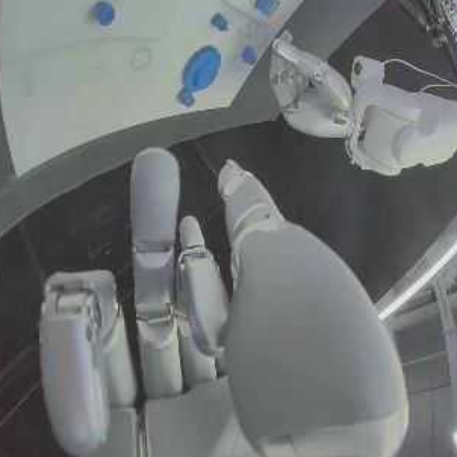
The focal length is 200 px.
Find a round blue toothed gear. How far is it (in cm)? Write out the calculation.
Pixel: (203, 68)
Opposite edges: (191, 92), (213, 47)
Size in the image = √((213 - 191)² + (92 - 47)²) = 50 px
Real size ≈ 6.0 cm
Distance = focal length × real size / size in the image = 200 × 6.0 / 50 = 24.0 cm
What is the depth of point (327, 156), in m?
0.908
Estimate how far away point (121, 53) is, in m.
0.138
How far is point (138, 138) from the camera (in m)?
0.271
